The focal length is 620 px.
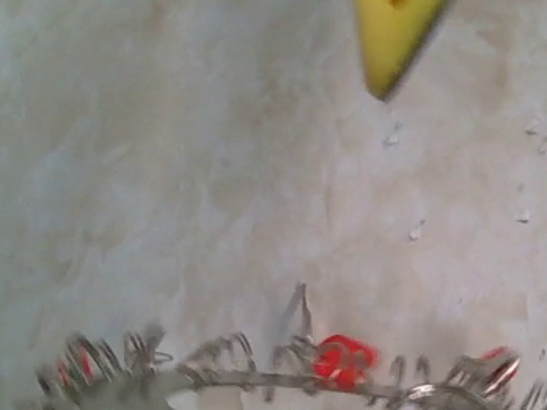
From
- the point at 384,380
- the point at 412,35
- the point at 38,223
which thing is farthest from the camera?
the point at 38,223

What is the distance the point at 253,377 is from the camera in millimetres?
304

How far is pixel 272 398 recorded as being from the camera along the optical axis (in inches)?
11.83

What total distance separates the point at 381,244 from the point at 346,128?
0.065 metres

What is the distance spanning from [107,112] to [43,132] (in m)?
0.038

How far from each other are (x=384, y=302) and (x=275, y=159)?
94 mm

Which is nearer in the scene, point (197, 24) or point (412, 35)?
point (412, 35)

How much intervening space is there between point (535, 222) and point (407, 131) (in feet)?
0.262

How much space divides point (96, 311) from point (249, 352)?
8.3 cm

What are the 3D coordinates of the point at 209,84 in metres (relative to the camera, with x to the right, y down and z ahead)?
(-0.034, -0.065, 0.347)

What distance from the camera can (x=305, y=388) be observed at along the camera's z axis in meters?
0.299

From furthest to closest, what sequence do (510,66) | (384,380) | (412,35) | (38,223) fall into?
(38,223) > (510,66) > (384,380) > (412,35)

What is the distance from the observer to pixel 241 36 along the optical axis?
351mm

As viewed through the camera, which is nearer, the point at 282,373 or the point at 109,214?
the point at 282,373

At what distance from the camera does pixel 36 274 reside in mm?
337

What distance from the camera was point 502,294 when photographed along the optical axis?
29.2 cm

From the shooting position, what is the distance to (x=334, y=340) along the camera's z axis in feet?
0.990

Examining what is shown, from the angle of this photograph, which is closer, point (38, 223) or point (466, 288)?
point (466, 288)

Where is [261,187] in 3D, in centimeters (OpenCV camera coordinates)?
(-0.5, -0.9, 32.7)

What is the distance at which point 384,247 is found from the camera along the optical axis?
30.8 centimetres

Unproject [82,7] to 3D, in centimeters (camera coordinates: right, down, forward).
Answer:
(-10.8, -11.2, 37.2)

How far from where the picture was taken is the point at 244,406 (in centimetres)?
30.2

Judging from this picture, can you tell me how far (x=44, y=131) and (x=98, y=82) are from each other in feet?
0.130
